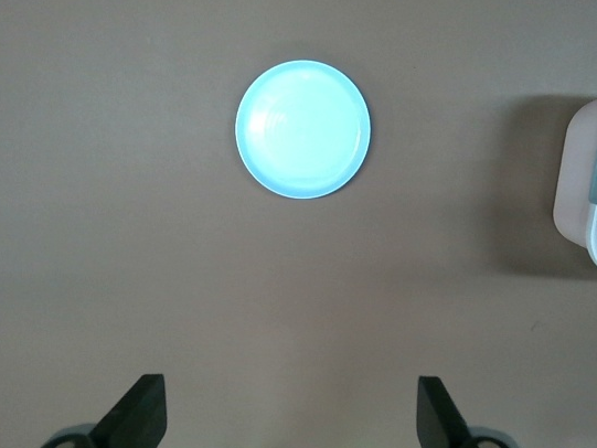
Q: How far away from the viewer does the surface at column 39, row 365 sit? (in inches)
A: Its depth is about 27.7 in.
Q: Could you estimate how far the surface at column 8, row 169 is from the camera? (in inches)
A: It's about 25.7 in away.
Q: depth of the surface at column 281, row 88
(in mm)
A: Roughly 594 mm from the viewpoint.
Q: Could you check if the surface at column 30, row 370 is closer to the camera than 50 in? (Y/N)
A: Y
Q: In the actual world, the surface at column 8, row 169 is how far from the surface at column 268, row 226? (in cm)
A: Somewhere around 39.7 cm.
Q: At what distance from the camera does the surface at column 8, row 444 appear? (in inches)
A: Roughly 28.8 in from the viewpoint.
